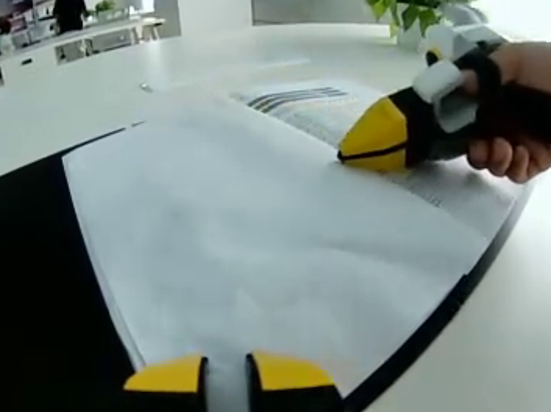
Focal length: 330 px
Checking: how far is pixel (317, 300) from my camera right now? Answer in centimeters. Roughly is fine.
Estimated at 14 cm.
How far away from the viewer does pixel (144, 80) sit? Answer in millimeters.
The camera is 477 mm from pixel (144, 80).
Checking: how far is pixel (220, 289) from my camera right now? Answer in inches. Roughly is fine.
Depth: 6 in.
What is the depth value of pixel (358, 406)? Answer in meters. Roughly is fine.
Close to 0.11 m.
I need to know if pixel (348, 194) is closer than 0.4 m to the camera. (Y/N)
Y.
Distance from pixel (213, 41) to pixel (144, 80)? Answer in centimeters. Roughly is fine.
I get 38 cm.
